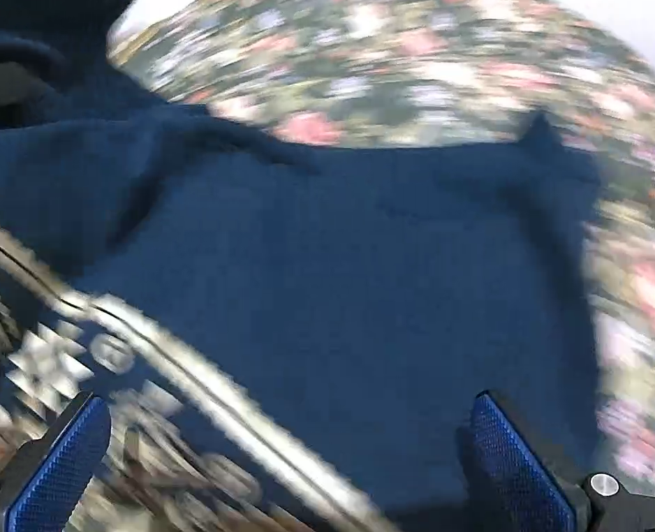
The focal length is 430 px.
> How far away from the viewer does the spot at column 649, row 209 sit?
26.0 centimetres
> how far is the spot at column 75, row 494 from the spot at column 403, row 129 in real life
26.4 centimetres
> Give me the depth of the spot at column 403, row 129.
27.1 centimetres
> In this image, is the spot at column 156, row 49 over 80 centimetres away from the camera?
Nope
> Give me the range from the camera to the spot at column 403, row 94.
28.2 centimetres
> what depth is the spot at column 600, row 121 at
31.3 centimetres
